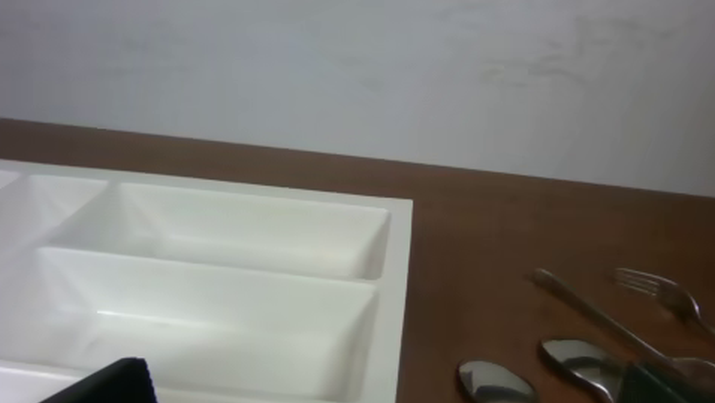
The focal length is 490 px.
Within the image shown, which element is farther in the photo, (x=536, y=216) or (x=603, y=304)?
(x=536, y=216)

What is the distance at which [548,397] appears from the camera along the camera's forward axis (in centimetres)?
30.8

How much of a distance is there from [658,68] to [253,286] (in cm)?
49.5

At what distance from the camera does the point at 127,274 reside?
0.35 meters

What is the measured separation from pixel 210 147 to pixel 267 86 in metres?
0.11

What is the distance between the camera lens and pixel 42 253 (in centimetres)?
35.2

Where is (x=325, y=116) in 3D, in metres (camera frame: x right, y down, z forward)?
(-0.040, -0.108, 0.622)

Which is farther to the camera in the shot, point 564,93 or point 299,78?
point 299,78

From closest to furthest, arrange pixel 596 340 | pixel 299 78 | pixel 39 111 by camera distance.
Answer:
pixel 596 340, pixel 299 78, pixel 39 111

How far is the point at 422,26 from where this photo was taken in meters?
0.55

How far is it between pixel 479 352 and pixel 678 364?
0.14m

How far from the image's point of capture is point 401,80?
584mm

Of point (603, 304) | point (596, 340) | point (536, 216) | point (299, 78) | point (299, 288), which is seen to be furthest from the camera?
point (299, 78)

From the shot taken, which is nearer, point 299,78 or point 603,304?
point 603,304

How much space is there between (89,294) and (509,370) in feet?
1.00

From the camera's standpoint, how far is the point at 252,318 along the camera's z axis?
34.9cm

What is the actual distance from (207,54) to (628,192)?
1.801 feet

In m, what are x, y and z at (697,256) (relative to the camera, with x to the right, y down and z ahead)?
(0.335, 0.055, 0.459)

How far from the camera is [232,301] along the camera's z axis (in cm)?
34.5

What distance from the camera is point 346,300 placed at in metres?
0.33

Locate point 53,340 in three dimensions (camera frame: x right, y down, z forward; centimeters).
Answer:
(-20.9, 9.6, 34.1)

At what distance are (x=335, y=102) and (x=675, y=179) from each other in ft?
1.42

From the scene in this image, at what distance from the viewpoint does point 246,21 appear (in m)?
0.58
